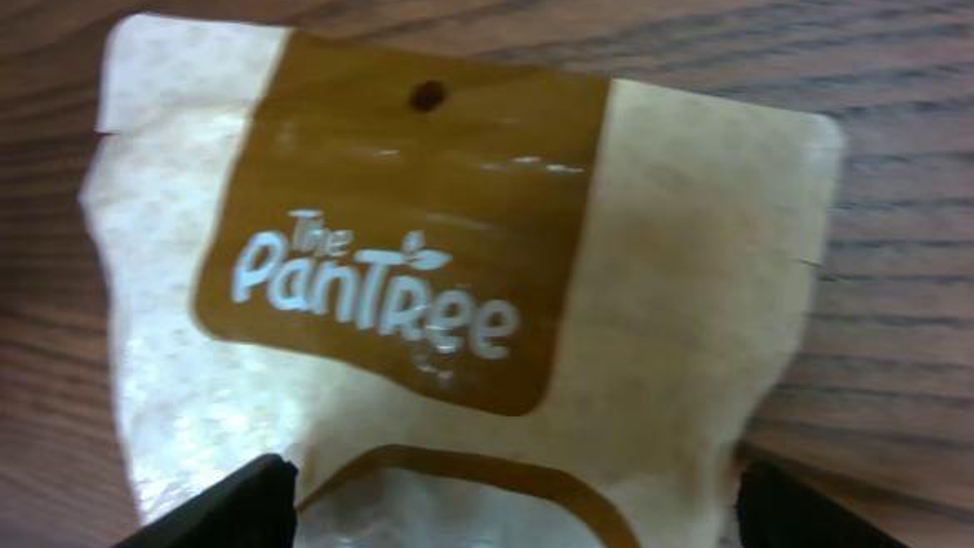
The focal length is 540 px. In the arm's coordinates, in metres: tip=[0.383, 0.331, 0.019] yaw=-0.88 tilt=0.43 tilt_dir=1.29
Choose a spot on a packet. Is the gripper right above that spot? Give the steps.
Packet: pixel (460, 262)
Going straight down, the gripper lands at: (531, 478)
Error right in the picture ≈ -0.014 m
Error up in the picture ≈ 0.038 m
Picture right, in the arm's axes = (cos(yaw), sin(yaw)) = (cos(-0.88), sin(-0.88)) = (0.637, -0.771)
Picture up, in the arm's axes = (-sin(yaw), cos(yaw)) = (0.771, 0.637)
Move = error right × picture right + error up × picture up = -0.014 × (0.637, -0.771) + 0.038 × (0.771, 0.637) = (0.020, 0.035) m
New position = tip + move = (0.383, 0.331) + (0.020, 0.035) = (0.403, 0.366) m
Distance to move = √(0.020² + 0.035²) = 0.040 m
Lined up (within 0.02 m)? 0.040 ≥ 0.02, so no
